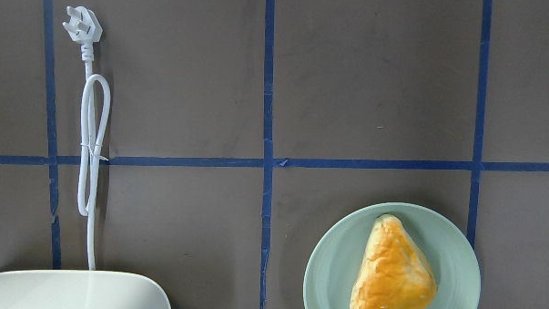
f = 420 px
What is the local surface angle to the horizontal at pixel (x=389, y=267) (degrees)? 14
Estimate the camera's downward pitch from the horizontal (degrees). 86
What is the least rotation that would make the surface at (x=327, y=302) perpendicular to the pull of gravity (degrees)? 14
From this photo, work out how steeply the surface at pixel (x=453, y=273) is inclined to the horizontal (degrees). 21
